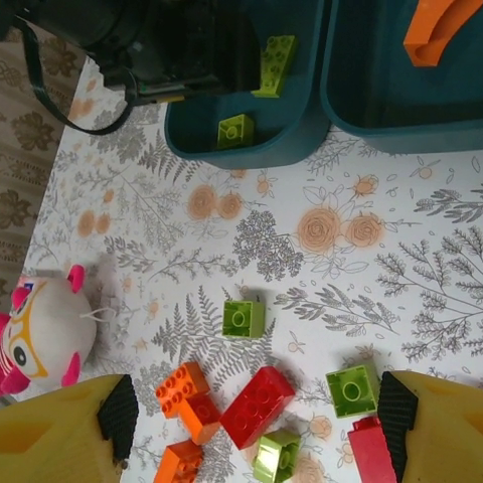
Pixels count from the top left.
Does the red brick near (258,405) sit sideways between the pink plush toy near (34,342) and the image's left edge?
no
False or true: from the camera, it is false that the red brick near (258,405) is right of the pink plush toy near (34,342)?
false
